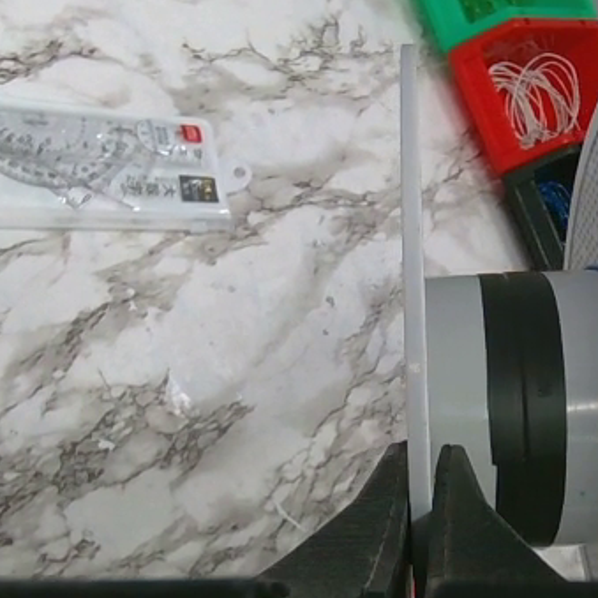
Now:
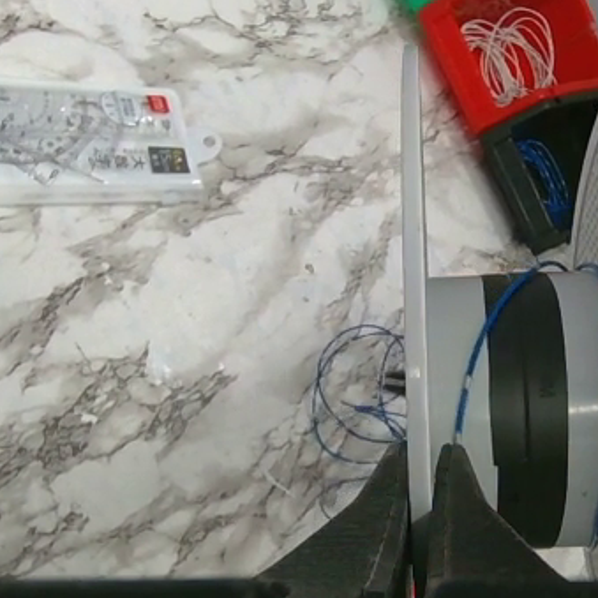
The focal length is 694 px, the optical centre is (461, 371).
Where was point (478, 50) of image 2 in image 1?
[504, 91]
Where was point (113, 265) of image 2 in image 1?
[139, 291]
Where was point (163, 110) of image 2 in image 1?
[196, 139]
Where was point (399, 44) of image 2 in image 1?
[426, 81]
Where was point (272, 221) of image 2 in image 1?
[296, 253]
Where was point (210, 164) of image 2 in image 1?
[239, 195]
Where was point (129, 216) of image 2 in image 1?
[157, 243]
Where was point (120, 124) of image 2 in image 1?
[154, 152]
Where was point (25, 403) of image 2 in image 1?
[44, 426]
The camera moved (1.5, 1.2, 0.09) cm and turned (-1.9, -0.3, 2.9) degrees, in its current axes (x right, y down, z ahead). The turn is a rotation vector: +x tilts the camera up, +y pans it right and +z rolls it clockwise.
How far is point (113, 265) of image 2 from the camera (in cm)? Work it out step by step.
Same point in image 1: (139, 291)
Lens distortion: small
With the camera's turn undone = (139, 291) rotated by (1.9, 0.3, -2.9) degrees = (138, 284)
Disparity in x = 138 − 113 = 25 px
Pixels from centre = 138 − 461 = -323 px
Depth = (focal length × move right − pixels from centre × move ahead) ÷ disparity = (694 × 1.5 − (-323) × 0.09) ÷ 25 = (1041 − (-29.07)) ÷ 25 = 1070.07 ÷ 25 = 42.8 cm
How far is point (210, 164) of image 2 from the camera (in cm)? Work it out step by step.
Same point in image 1: (239, 195)
Lens distortion: small
With the camera's turn undone = (239, 195) rotated by (1.9, 0.3, -2.9) degrees = (232, 182)
Disparity in x = 232 − 210 = 22 px
Pixels from centre = 232 − 461 = -229 px
Depth = (focal length × move right − pixels from centre × move ahead) ÷ disparity = (694 × 1.5 − (-229) × 0.09) ÷ 22 = (1041 − (-20.61)) ÷ 22 = 1061.61 ÷ 22 = 48.3 cm
